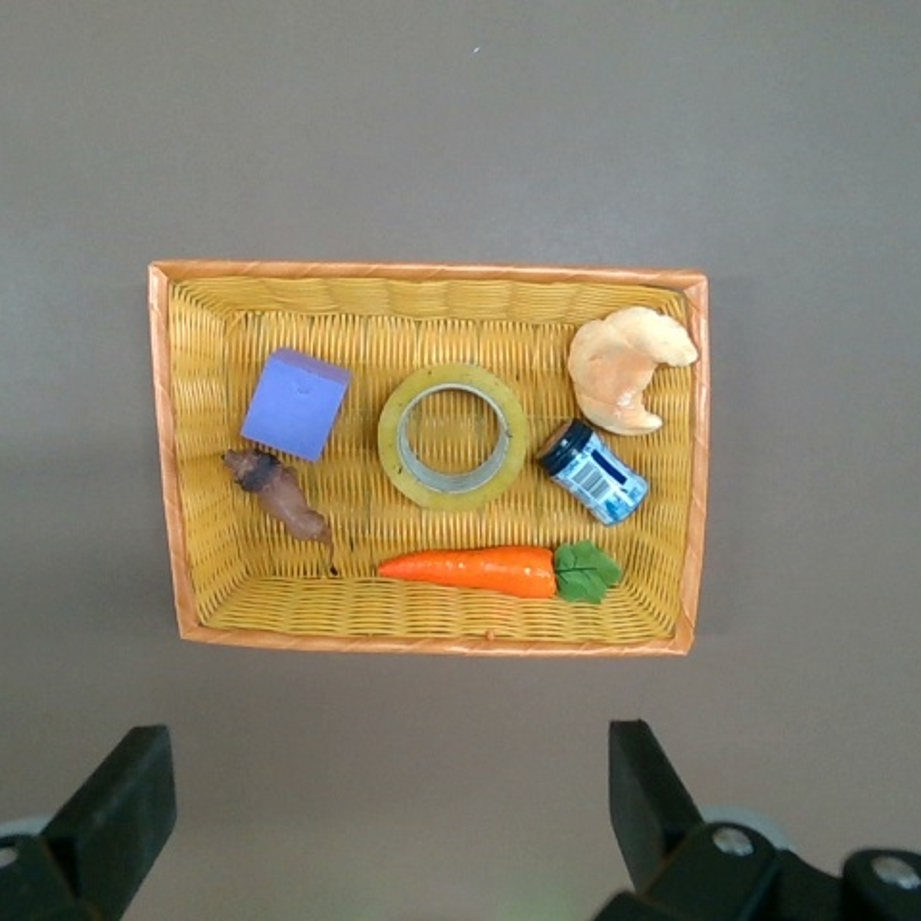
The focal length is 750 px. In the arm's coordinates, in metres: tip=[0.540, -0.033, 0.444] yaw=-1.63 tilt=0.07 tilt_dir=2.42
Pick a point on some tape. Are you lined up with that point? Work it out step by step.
Tape: at (434, 490)
Going straight down, the gripper lands at: (445, 446)
Offset right in the image: about -0.007 m
Offset up in the image: about -0.027 m
Image right, in the arm's axes = (cos(yaw), sin(yaw)) = (cos(-1.63), sin(-1.63)) = (-0.059, -0.998)
Image up, in the arm's axes = (-sin(yaw), cos(yaw)) = (0.998, -0.059)
Move = offset right * image right + offset up * image up = -0.007 * (-0.059, -0.998) + (-0.027) * (0.998, -0.059) = (-0.027, 0.009) m
New position = tip + move = (0.540, -0.033) + (-0.027, 0.009) = (0.513, -0.024) m
Distance to move = sqrt((-0.027)^2 + 0.009^2) = 0.028 m
Lined up (within 0.02 m)? 0.028 >= 0.02, so no
